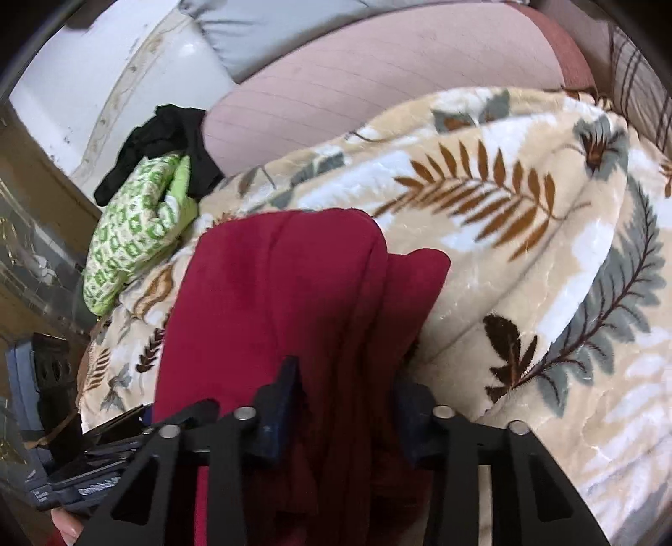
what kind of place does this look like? it looks like a home, with soft furnishings and fabrics next to a wall.
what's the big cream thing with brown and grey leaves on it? it's a soft blanket with a leaf print.
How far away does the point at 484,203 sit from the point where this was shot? About 7.1 inches.
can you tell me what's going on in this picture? a black gripper is at a piece of dark red cloth, with other fabrics and soft furnishings behind it.
